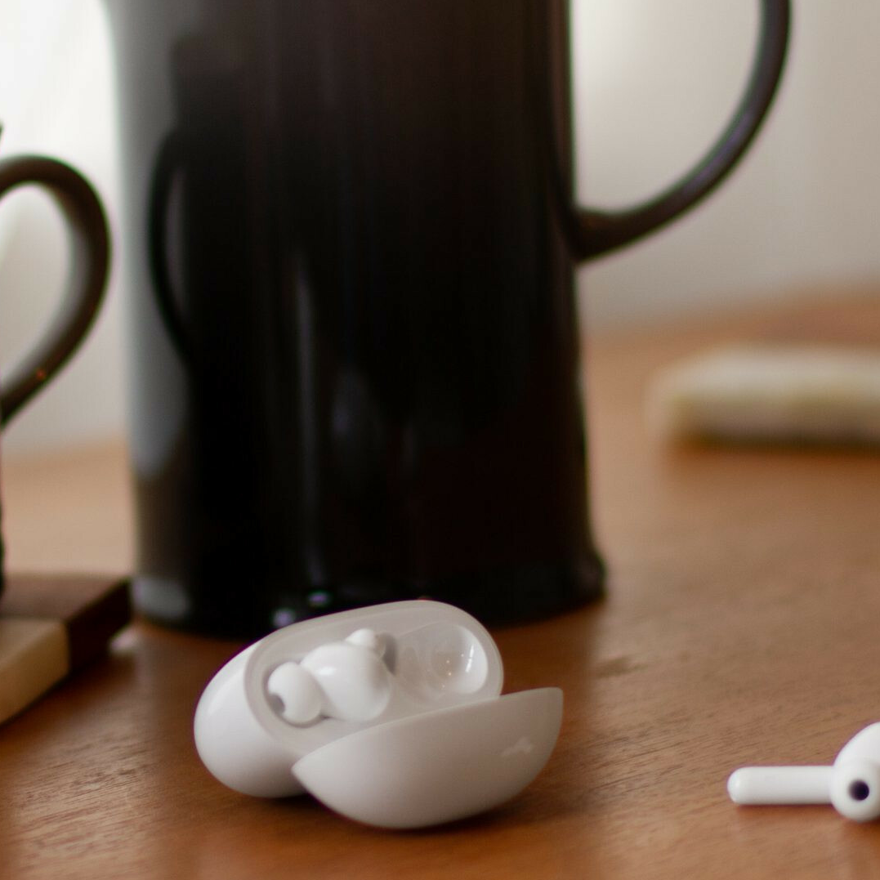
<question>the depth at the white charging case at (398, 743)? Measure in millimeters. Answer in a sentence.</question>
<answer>Along the camera's viewing axis, the white charging case at (398, 743) is 511 mm out.</answer>
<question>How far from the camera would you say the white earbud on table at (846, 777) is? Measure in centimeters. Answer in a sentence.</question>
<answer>Seen from the camera, the white earbud on table at (846, 777) lies at a depth of 52.0 cm.</answer>
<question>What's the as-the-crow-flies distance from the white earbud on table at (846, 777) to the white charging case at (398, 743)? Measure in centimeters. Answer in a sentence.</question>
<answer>The vector from the white earbud on table at (846, 777) to the white charging case at (398, 743) has a length of 7.8 cm.</answer>
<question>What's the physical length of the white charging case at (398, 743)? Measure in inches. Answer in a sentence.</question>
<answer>Measured end to end, the white charging case at (398, 743) is approximately 2.5 in.</answer>
